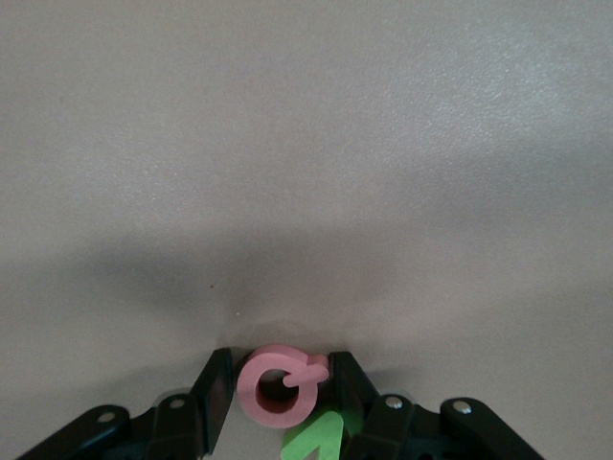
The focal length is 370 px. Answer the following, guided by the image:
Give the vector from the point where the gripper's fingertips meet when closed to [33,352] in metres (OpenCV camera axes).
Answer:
(-0.113, -0.006, 0.001)

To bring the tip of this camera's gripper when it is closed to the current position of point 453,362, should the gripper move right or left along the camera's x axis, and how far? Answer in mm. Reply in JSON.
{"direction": "right", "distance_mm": 70}

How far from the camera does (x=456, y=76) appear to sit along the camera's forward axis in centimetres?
13.8

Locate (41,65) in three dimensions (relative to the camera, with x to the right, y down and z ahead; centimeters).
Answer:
(-11.0, -6.8, 15.1)

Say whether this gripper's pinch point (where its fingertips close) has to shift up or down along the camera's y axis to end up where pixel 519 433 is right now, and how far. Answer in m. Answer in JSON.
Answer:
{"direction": "down", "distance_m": 0.023}

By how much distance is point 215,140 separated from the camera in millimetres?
148

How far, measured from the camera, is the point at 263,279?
152mm

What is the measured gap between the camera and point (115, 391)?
163 mm

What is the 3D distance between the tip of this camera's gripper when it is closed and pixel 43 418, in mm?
113

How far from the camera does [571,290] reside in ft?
0.469

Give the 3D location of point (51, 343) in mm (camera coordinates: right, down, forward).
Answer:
(-114, 50, 163)

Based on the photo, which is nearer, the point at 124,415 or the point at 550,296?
the point at 124,415

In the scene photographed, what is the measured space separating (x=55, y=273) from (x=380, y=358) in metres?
0.144

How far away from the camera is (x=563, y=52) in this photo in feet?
0.442

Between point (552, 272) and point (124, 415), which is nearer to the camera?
point (124, 415)

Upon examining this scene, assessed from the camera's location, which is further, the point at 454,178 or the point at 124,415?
the point at 454,178

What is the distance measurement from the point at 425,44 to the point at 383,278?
0.091m

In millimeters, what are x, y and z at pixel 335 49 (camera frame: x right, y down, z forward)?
(10, -70, 141)

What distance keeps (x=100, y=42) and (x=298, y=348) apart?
148 mm

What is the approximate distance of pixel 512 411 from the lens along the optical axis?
150 mm

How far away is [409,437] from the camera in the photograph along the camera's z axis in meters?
0.104

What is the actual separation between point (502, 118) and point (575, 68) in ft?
0.100

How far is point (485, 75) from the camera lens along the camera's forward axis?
13.8 centimetres

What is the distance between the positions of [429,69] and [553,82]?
0.045 meters

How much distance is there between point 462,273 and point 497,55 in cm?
8.3
